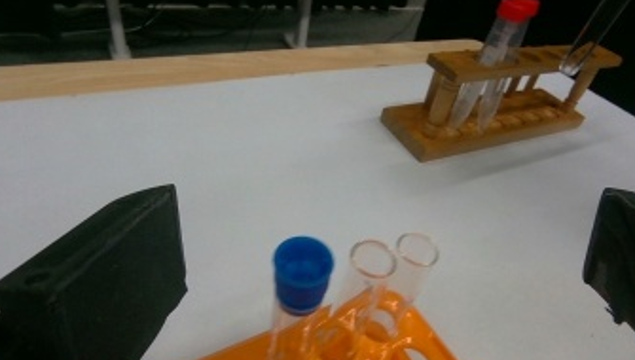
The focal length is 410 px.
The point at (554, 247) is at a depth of 30 cm.
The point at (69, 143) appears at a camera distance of 31 cm.
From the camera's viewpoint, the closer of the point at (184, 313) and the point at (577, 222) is the point at (184, 313).
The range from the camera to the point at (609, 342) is 24 cm.
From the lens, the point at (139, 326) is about 7 cm away.
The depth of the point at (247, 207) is 28 cm.
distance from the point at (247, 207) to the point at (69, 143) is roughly 14 cm
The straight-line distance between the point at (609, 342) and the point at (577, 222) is 11 cm.
